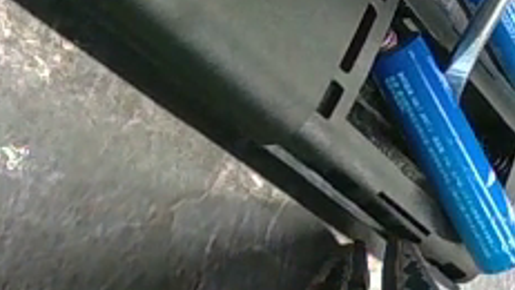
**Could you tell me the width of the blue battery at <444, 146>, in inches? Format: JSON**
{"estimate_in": 0.4}

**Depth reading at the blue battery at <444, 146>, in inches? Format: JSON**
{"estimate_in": 5.7}

